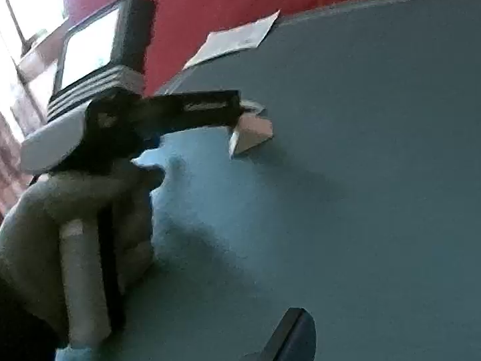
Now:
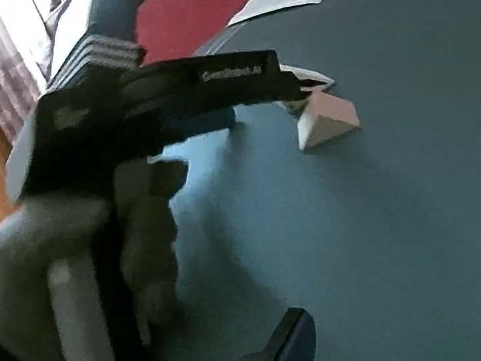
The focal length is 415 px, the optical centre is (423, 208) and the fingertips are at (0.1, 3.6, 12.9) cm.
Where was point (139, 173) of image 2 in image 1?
[131, 169]
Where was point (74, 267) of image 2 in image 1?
[85, 224]
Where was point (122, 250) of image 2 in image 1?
[124, 219]
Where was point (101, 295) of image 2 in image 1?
[101, 252]
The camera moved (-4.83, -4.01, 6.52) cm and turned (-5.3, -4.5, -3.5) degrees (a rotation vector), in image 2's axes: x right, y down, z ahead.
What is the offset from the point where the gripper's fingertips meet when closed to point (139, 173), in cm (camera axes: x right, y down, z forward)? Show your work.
Match in image 1: (131, 169)
Lens distortion: too large to triangulate
Estimated depth ≈ 14.3 cm
Right of the camera ≈ -11.8 cm
Down from the camera ≈ -1.4 cm
From the fingertips = (right, down, depth) - fingertips = (-11.8, -1.4, 14.3) - (0.1, 3.6, 12.9) = (-11.9, -5.0, 1.4) cm
Would closing now pinch that exact spot? no
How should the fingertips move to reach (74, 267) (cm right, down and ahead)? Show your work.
Match in image 1: (85, 224)
Lens distortion: too large to triangulate
Estimated depth ≈ 11.9 cm
Right of the camera ≈ -13.8 cm
Down from the camera ≈ 2.4 cm
From the fingertips = (right, down, depth) - fingertips = (-13.8, 2.4, 11.9) - (0.1, 3.6, 12.9) = (-13.9, -1.2, -1.0) cm
Would closing now pinch that exact spot? no
